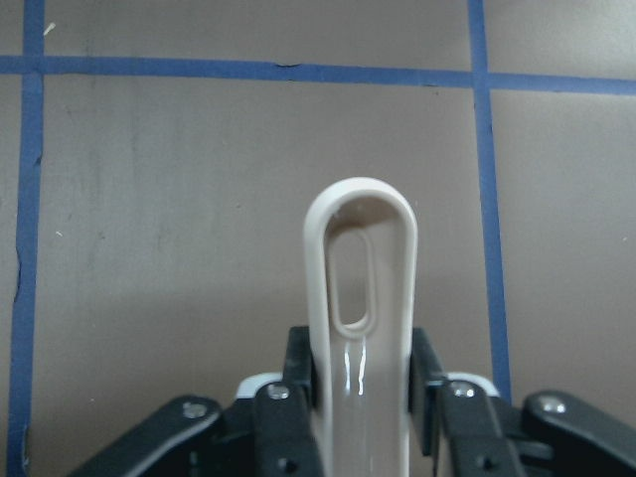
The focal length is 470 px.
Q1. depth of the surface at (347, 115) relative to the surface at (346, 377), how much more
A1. 9.4 cm.

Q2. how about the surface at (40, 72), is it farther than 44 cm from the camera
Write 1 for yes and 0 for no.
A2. 0

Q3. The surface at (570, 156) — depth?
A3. 26.6 cm.

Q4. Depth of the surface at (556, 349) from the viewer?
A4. 25.1 cm.

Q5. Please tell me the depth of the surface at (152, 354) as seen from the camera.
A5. 22.5 cm.

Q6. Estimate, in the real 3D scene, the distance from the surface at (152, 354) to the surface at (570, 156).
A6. 25.0 cm.

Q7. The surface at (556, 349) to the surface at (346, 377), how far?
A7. 15.1 cm.

